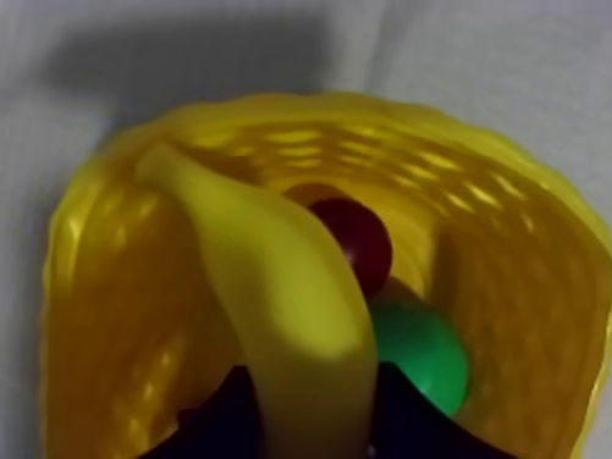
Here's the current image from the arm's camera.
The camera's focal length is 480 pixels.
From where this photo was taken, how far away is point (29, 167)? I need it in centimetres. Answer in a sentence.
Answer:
It's roughly 27 centimetres from the lens.
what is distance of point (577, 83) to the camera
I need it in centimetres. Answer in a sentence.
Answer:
The depth is 24 centimetres.
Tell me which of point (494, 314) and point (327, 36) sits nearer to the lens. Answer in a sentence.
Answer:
That would be point (494, 314).
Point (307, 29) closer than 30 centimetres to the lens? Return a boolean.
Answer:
True
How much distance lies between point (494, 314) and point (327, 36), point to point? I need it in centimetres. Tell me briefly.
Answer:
About 17 centimetres, straight-line.
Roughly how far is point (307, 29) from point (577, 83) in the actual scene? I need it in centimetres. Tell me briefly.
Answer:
approx 17 centimetres
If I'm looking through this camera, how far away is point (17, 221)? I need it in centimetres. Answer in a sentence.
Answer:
It's 27 centimetres away.
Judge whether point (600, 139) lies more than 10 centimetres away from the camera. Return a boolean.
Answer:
True
